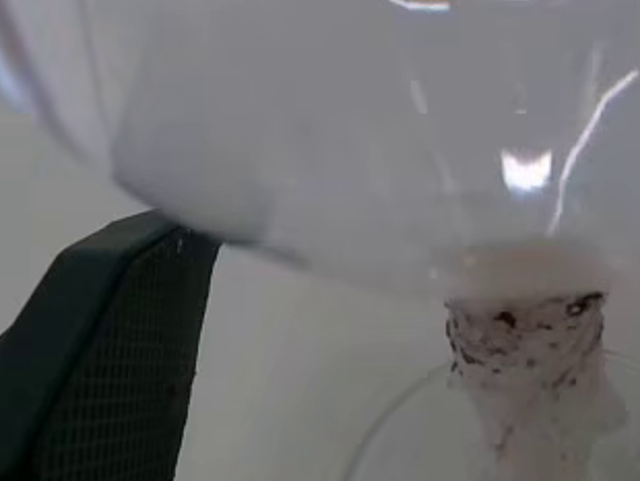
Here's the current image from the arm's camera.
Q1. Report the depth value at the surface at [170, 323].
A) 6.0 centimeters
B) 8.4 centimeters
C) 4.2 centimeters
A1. B

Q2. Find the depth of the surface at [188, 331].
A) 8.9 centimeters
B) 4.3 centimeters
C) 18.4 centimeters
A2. A

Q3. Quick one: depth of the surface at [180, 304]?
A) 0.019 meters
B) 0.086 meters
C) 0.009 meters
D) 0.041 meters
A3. B

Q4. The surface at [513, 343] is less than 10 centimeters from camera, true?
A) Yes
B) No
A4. A

